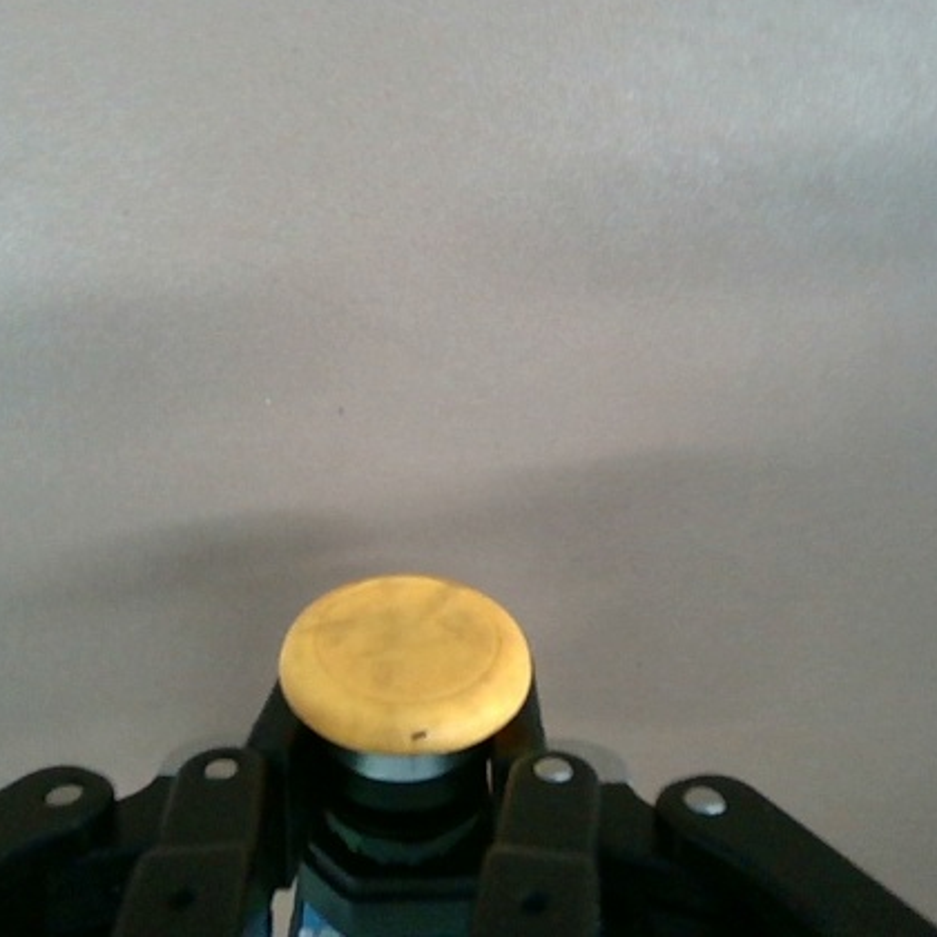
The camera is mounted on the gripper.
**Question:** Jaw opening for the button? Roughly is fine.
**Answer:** I'd put it at 39 mm.

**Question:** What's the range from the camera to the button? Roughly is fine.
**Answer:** Roughly 128 mm from the viewpoint.

